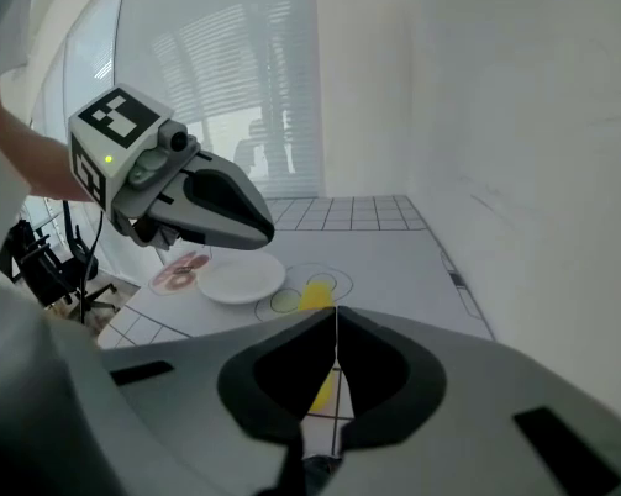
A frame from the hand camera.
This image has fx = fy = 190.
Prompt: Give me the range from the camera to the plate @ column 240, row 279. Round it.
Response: Approximately 32cm.

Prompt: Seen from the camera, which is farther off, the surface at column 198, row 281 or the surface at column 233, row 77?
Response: The farther one is the surface at column 233, row 77.

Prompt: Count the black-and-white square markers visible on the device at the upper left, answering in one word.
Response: Two

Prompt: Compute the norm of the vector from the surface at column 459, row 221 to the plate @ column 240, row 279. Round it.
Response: Approximately 39cm.

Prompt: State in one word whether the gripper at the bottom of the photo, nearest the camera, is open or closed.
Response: Closed

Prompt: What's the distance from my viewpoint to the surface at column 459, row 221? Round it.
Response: About 24cm from the camera.

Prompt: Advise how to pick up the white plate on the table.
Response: Grip it gently by the rim and keep it level as you lift.

